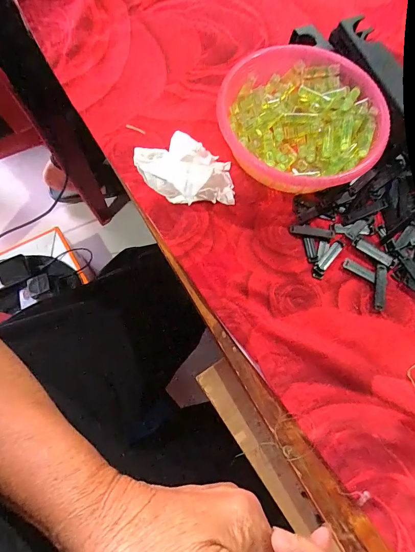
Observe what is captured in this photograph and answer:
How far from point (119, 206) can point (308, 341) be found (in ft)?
2.381

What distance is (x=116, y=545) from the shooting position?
15.6 centimetres

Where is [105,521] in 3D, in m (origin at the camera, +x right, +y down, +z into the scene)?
(-0.051, 0.122, 0.163)

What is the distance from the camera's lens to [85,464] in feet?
0.589

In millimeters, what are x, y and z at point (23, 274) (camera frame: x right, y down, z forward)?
(-365, -4, 650)

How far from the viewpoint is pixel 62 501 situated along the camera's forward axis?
16.6 centimetres

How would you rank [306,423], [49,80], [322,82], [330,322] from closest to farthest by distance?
[306,423]
[330,322]
[322,82]
[49,80]

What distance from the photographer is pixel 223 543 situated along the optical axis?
15.9 centimetres

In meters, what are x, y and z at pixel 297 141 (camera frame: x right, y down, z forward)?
(0.099, -0.149, 0.360)

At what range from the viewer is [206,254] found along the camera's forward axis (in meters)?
0.324

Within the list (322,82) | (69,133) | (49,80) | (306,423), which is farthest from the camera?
(69,133)

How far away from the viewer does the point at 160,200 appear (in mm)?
332

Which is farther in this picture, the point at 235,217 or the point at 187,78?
the point at 187,78

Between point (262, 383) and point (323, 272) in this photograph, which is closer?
point (262, 383)

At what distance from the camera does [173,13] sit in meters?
0.423

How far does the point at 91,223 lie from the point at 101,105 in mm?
527

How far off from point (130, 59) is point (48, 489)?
17.17 inches

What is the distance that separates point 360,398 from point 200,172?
247 mm

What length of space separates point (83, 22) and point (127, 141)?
0.556 ft

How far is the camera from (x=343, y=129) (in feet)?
1.117

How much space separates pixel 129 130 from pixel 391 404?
37.7 cm

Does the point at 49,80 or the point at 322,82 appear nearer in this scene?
the point at 322,82

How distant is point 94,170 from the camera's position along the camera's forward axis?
0.797 metres
